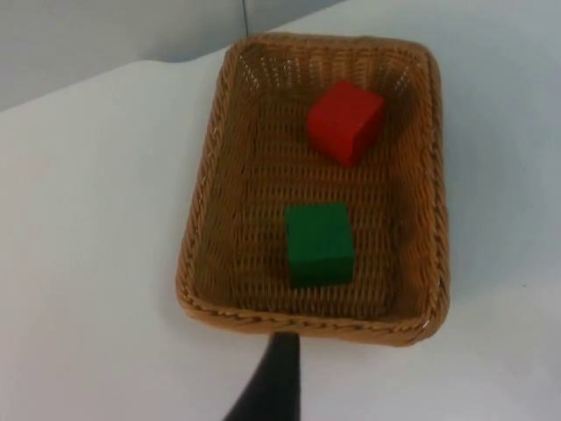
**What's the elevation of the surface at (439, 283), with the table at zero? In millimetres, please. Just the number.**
67

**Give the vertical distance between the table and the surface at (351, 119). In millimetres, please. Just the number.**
62

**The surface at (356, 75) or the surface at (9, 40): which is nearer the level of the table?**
surface at (356, 75)

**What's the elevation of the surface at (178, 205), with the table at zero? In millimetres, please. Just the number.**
0

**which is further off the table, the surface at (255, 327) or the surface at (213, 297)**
surface at (255, 327)

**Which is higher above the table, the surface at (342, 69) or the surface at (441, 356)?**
surface at (342, 69)

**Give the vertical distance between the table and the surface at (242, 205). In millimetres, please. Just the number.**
15

